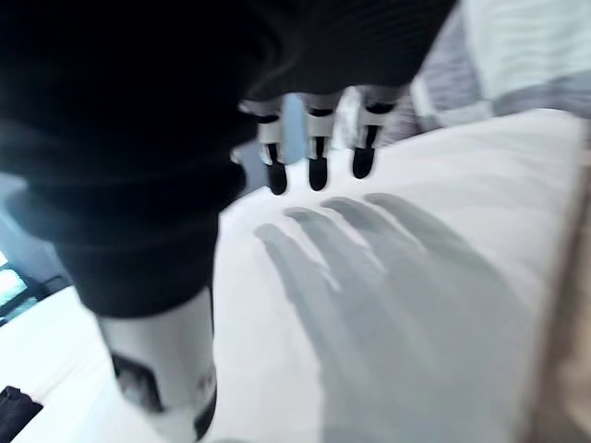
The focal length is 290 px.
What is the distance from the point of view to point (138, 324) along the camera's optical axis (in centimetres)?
7.8

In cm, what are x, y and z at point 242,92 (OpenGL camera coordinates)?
(-0.8, 3.0, -6.2)

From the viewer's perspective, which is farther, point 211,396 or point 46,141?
point 211,396

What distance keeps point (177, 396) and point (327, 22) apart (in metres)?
0.113

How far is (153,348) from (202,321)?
0.014m

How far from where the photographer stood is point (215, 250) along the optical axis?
0.271 feet

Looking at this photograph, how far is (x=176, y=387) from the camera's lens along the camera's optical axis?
0.089m

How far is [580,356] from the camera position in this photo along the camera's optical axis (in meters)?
0.139

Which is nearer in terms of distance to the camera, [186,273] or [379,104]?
[186,273]

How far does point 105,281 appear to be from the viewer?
69mm

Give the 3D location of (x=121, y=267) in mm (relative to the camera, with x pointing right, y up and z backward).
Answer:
(-37, -7, -67)

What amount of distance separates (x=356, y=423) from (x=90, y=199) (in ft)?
0.500

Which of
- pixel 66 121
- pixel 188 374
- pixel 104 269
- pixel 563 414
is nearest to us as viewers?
pixel 66 121

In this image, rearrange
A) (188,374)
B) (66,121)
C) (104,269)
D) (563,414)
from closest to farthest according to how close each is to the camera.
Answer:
1. (66,121)
2. (104,269)
3. (188,374)
4. (563,414)

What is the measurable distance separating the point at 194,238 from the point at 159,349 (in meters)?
0.035

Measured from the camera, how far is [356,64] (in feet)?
0.297

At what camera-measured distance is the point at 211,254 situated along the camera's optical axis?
0.078 m

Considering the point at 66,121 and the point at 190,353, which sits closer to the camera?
the point at 66,121

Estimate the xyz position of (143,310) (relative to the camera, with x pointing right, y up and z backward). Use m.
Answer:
(-0.035, -0.019, -0.075)

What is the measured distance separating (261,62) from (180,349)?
7.7cm

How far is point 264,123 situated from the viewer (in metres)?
0.168

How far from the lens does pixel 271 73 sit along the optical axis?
7.0cm
